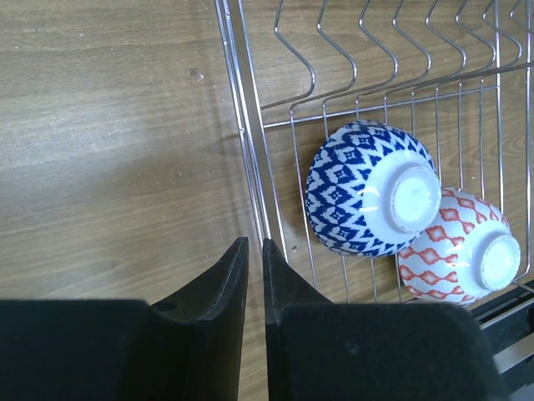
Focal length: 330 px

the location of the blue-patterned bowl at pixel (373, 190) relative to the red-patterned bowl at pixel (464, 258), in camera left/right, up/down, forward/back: 3.6 in to the left, 2.2 in up and 1.8 in back
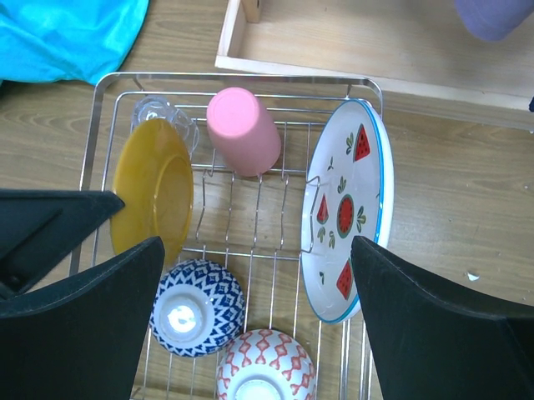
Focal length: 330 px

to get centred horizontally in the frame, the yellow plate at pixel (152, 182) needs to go right.
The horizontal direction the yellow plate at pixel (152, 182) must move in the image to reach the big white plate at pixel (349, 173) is right.
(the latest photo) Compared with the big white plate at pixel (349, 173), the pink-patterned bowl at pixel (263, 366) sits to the left in the photo.
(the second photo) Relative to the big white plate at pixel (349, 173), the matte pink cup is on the left in the image.
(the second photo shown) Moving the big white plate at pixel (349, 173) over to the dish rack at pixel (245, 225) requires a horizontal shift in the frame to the left.
